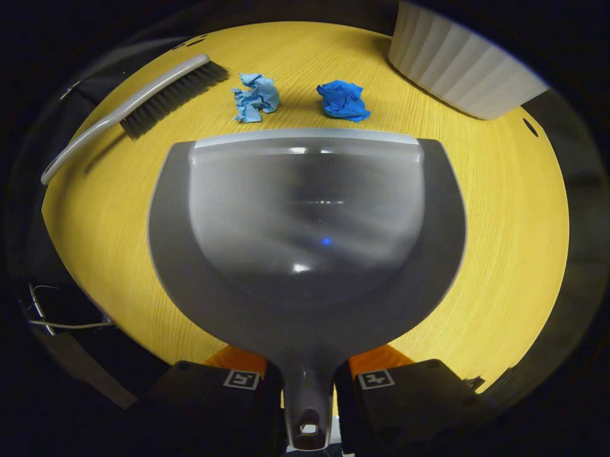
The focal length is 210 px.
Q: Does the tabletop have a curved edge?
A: Yes, it does.
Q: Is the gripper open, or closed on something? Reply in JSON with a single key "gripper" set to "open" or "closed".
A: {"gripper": "closed"}
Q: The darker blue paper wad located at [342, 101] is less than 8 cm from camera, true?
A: Nope
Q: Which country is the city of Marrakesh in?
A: Morocco
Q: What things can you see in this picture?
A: A dustpan, a brush, two crumpled wads, a ribbed white container and a gripper are around a round wooden-looking table.
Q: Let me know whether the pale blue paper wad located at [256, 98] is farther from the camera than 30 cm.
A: Nope
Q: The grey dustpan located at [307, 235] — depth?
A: Around 13.4 cm
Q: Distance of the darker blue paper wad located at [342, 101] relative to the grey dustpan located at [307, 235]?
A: Around 12.2 cm
